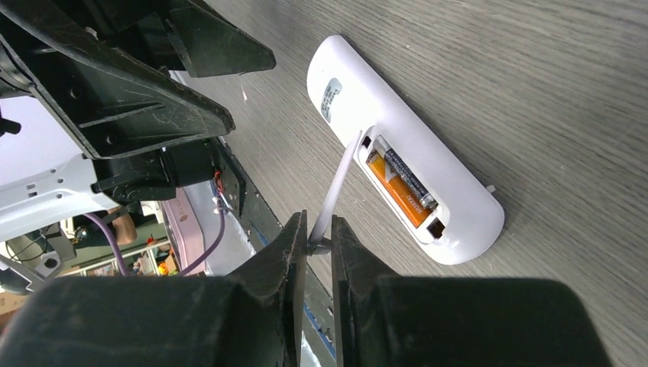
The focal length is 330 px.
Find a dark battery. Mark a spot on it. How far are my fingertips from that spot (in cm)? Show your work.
Where the fingertips would meet: at (319, 222), depth: about 14.9 cm
Dark battery: at (381, 145), depth: about 16.5 cm
Forward = object depth - fingertip depth = 16.5 - 14.9 = 1.6 cm
Right of the fingertips: about 3.1 cm
Down from the fingertips: about -3.6 cm
Distance = sqrt(forward^2 + right^2 + down^2) = sqrt(1.6^2 + 3.1^2 + (-3.6)^2) = 5.0 cm
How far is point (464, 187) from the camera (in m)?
0.142
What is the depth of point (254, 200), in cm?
41.1
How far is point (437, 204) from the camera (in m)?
0.148
